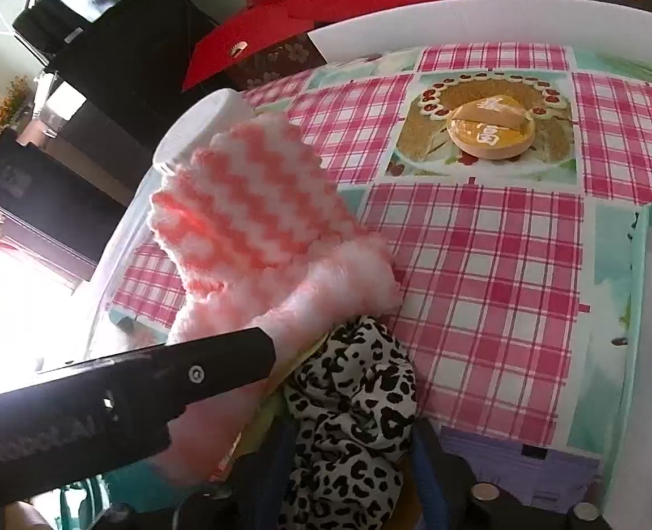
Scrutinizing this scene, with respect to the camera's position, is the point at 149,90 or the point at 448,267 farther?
the point at 149,90

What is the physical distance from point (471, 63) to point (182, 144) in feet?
0.740

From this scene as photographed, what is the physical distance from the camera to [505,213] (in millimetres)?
156

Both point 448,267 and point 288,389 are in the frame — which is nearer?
point 288,389

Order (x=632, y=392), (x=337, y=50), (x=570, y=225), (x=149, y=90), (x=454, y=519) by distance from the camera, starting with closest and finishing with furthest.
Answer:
(x=454, y=519) < (x=632, y=392) < (x=570, y=225) < (x=337, y=50) < (x=149, y=90)

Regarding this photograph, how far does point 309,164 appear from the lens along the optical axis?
0.494 feet

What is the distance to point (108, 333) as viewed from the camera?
288 millimetres

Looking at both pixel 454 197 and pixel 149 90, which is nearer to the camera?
pixel 454 197

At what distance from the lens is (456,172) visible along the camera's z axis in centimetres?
18.4

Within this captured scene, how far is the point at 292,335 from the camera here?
131mm

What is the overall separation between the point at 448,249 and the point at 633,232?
9.6cm

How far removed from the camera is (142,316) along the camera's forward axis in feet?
0.886

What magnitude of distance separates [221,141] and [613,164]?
19.4cm

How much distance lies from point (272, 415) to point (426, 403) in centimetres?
6.3

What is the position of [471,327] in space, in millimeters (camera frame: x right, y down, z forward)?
(61, 25, 137)

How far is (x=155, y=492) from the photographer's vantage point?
0.305ft

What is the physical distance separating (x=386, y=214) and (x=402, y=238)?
21 millimetres

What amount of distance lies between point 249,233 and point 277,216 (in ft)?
0.050

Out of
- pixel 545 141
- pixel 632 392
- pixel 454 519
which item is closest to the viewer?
pixel 454 519

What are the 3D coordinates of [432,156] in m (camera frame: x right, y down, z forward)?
(0.063, -0.068, 0.199)

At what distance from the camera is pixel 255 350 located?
4.27 inches

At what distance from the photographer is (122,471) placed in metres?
0.090

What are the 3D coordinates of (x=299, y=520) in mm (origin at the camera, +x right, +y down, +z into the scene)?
(-10, 80, 89)
